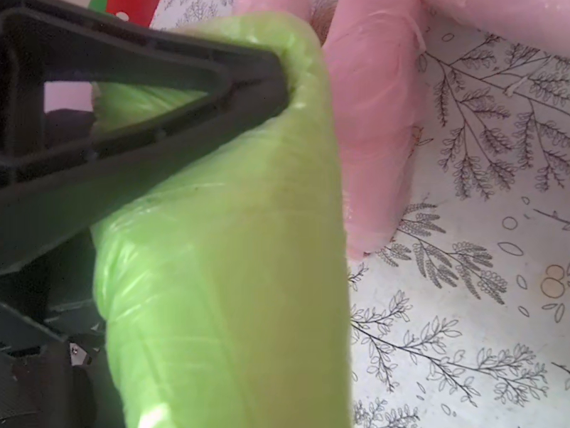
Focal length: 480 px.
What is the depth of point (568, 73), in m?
0.220
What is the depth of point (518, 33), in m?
0.214
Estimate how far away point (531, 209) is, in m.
0.218
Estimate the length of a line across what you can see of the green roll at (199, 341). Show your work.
Physical span ≈ 4.7 cm
Opposite edges: (106, 346), (348, 334)
Apparent span = √((348 - 106)² + (346 - 334)²) = 242 px
